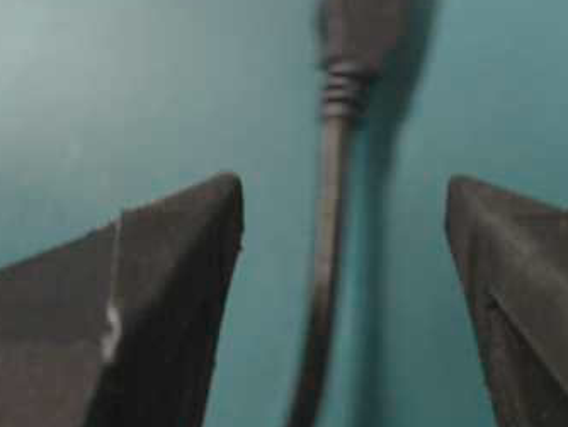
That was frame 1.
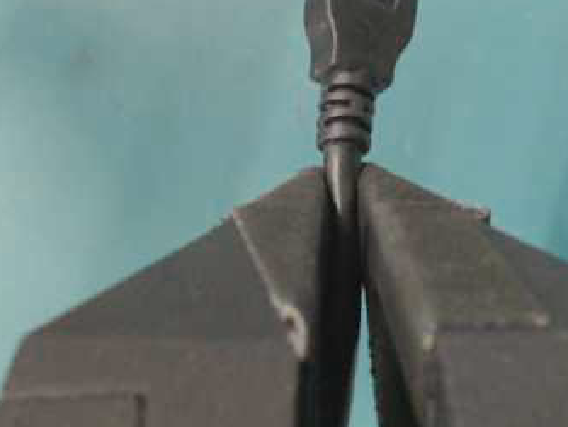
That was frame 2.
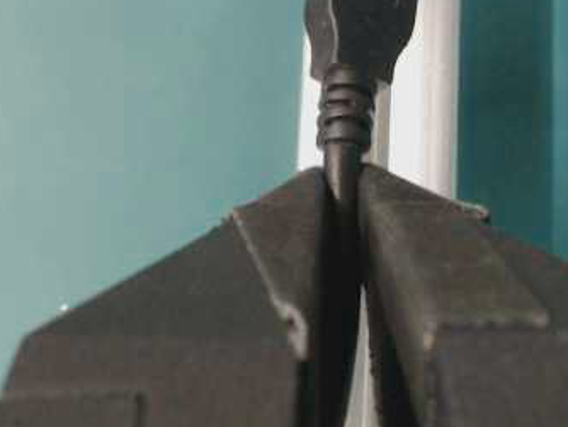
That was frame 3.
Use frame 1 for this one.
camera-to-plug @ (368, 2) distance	0.19 m.
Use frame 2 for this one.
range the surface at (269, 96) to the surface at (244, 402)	0.16 m.
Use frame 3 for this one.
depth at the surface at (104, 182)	0.23 m.
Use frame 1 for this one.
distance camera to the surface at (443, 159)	0.20 m.
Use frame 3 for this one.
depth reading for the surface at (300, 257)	0.11 m.
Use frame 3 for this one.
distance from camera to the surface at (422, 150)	0.20 m.
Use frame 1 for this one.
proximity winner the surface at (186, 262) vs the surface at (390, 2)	The surface at (186, 262).
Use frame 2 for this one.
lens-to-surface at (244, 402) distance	0.08 m.
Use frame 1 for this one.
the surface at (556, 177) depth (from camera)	0.19 m.
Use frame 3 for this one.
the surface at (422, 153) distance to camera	0.20 m.
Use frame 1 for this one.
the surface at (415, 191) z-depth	0.19 m.
